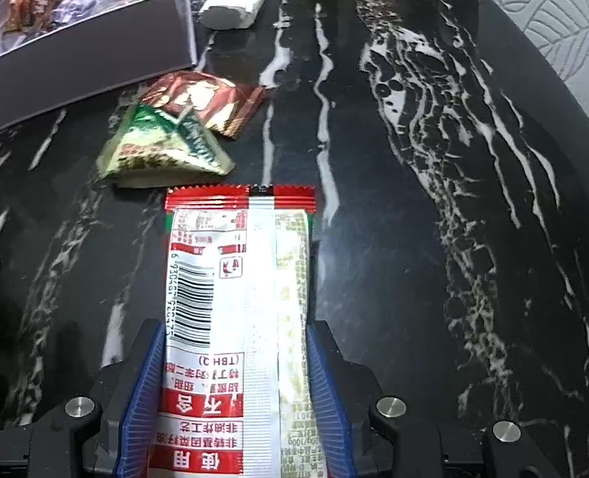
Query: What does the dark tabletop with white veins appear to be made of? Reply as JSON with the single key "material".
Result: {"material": "marble or marble-look stone"}
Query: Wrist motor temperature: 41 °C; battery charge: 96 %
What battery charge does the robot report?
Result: The robot reports a battery charge of 96 %.
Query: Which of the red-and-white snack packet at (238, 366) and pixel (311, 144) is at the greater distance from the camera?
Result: pixel (311, 144)
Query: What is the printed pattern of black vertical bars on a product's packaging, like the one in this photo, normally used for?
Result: It is scanned to identify the product, for example at a shop checkout.
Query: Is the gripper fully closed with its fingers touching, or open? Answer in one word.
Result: Open
